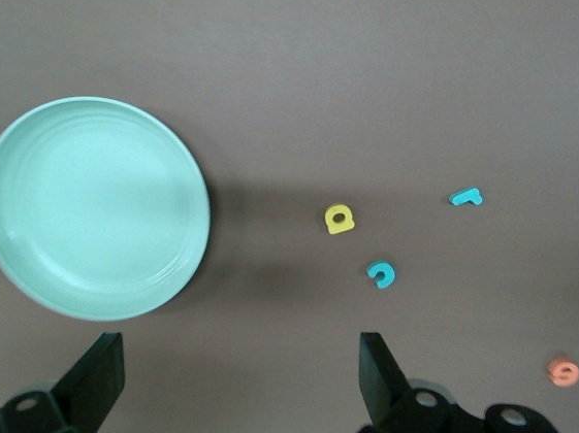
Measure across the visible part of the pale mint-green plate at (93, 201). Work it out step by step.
True size ≈ 19.9 cm
Edges: (93, 97), (93, 319)
Size in the image = 319 - 97 = 222 px
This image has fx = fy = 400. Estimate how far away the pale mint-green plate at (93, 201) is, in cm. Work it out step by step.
Distance from the camera = focal length * true size / size in the image = 400 * 19.9 / 222 = 35.9 cm
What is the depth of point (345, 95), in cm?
34.8
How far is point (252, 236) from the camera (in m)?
0.37
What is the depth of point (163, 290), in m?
0.36
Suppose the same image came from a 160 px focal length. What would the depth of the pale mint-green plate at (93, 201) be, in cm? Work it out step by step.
Distance from the camera = focal length * true size / size in the image = 160 * 19.9 / 222 = 14.3 cm
